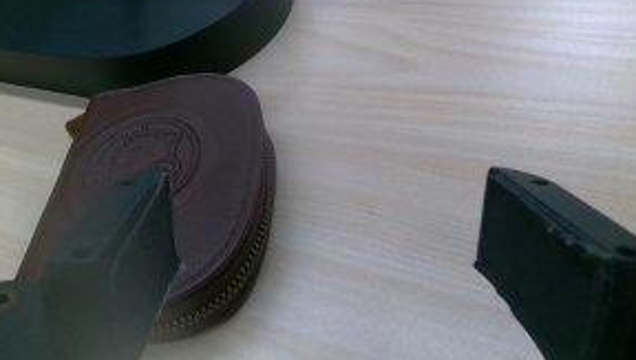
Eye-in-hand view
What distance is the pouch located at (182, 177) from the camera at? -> 16.8 centimeters.
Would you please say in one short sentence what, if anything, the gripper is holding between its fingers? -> The gripper is not holding anything between its fingers.
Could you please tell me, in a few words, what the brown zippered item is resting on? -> A light wooden surface
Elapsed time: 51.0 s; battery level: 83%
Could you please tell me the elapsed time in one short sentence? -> The elapsed time is 51.0 s.
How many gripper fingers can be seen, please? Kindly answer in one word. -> Two
